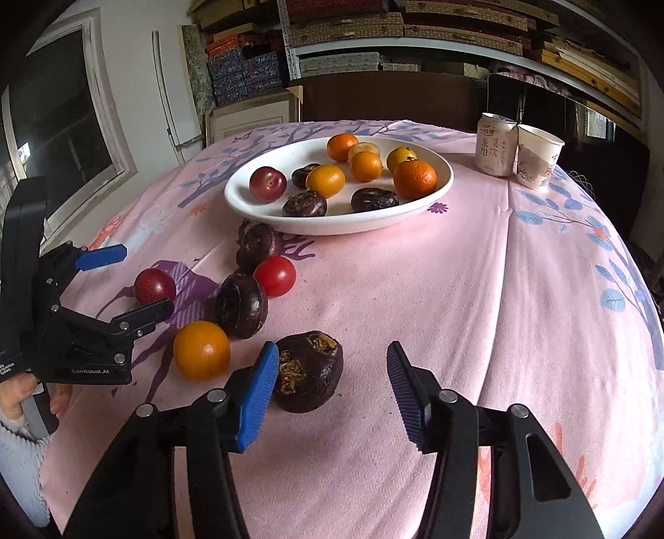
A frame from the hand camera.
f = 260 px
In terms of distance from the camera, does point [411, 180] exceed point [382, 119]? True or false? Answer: False.
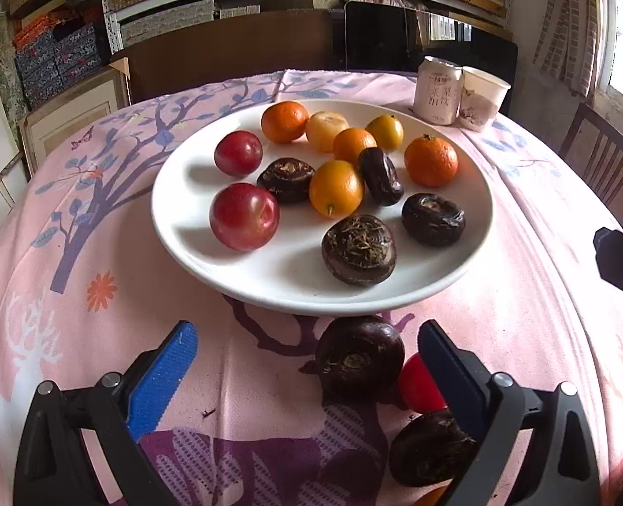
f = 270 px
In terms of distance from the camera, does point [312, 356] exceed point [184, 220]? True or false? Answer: False.
